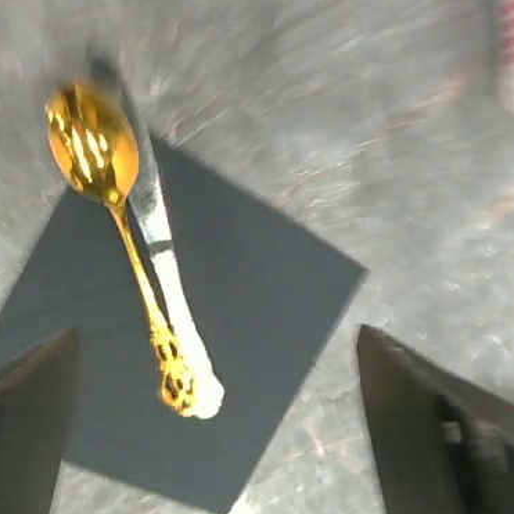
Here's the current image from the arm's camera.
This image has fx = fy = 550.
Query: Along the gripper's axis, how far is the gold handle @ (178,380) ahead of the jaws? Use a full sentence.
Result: In the gripper's forward direction, the gap from the tips to the gold handle @ (178,380) measures 3.5 inches.
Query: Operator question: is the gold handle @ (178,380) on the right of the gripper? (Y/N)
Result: N
